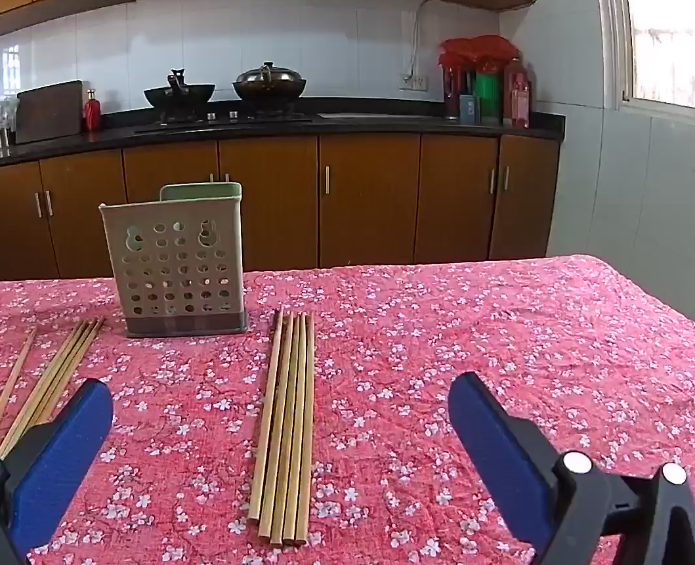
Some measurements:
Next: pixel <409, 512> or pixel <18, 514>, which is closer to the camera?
Pixel <18, 514>

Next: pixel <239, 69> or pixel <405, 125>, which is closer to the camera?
Pixel <405, 125>

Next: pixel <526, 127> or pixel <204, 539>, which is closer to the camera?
Pixel <204, 539>

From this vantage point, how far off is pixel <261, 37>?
1.75 metres

